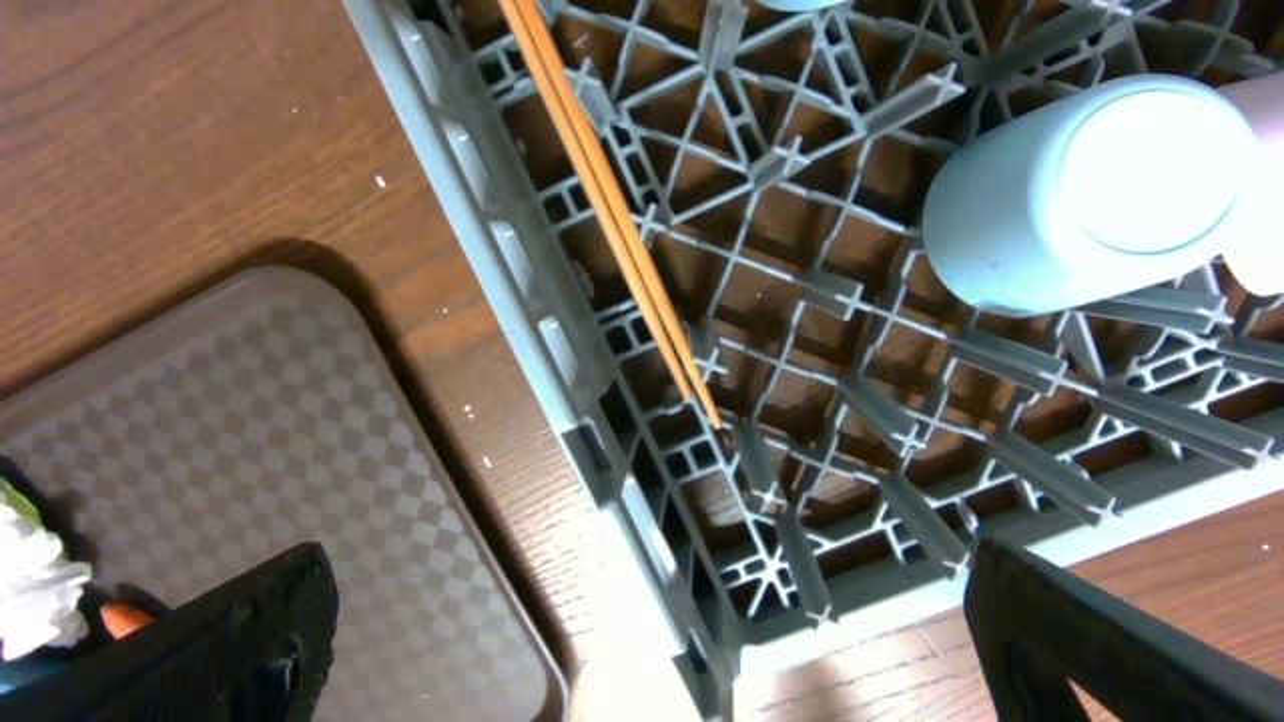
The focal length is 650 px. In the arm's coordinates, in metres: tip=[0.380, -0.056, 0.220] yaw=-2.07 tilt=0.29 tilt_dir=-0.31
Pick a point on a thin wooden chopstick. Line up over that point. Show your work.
Thin wooden chopstick: pixel (645, 279)
Spot straight below the gripper: (664, 368)
Offset right in the picture ≈ -0.008 m
Offset up in the picture ≈ 0.040 m
Picture right, in the arm's axes = (cos(yaw), sin(yaw)) = (cos(-2.07), sin(-2.07)) = (-0.479, -0.878)
Picture up, in the arm's axes = (-sin(yaw), cos(yaw)) = (0.878, -0.479)
Move = offset right · picture right + offset up · picture up = -0.008 · (-0.479, -0.878) + 0.040 · (0.878, -0.479) = (0.039, -0.012) m
Target = tip + move = (0.380, -0.056) + (0.039, -0.012) = (0.419, -0.068) m
Distance to move = √(0.039² + (-0.012)²) = 0.041 m
Lined up before moving (within 0.02 m)? 0.041 ≥ 0.02, so no
